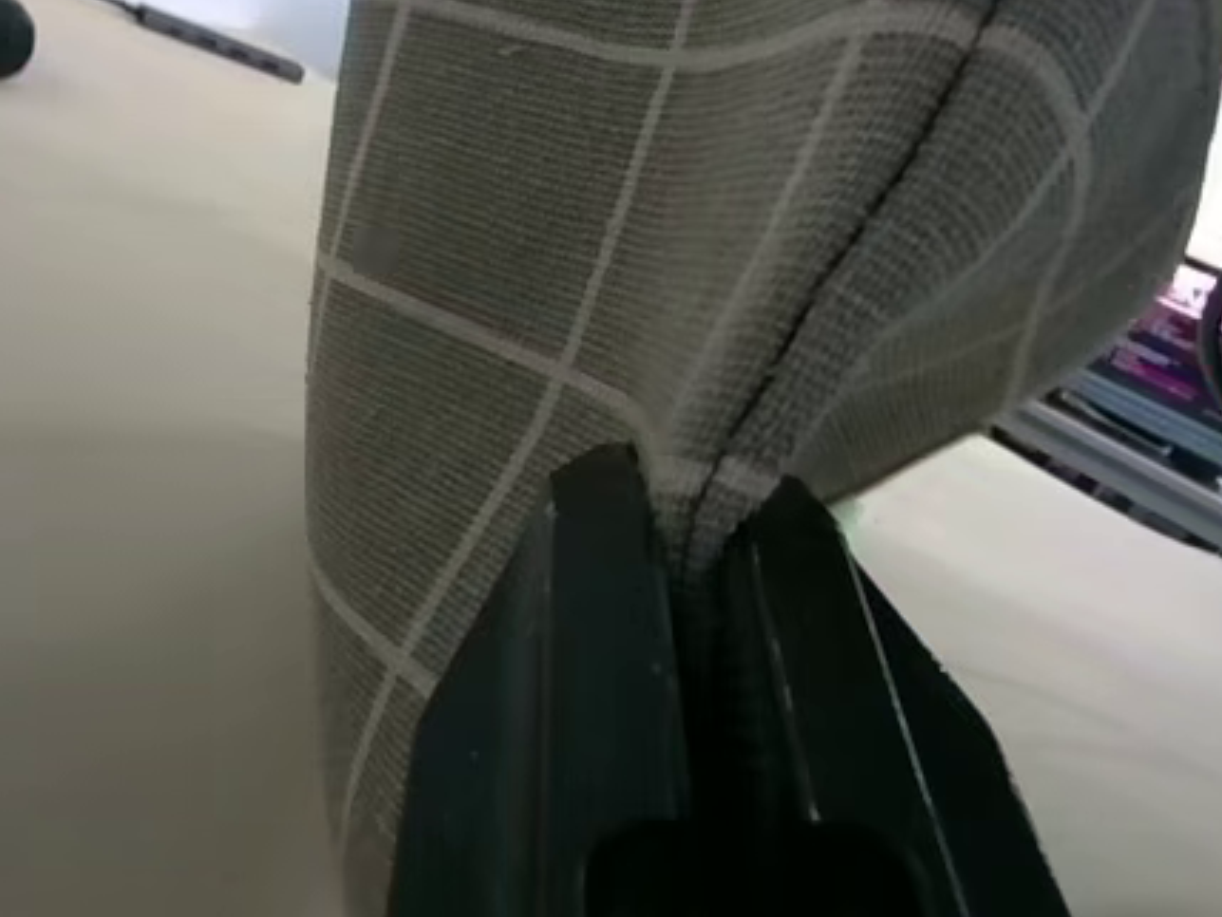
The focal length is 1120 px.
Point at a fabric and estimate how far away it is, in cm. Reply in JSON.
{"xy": [855, 240], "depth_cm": 7.8}
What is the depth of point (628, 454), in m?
0.08
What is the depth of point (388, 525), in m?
0.13
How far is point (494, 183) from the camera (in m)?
0.13
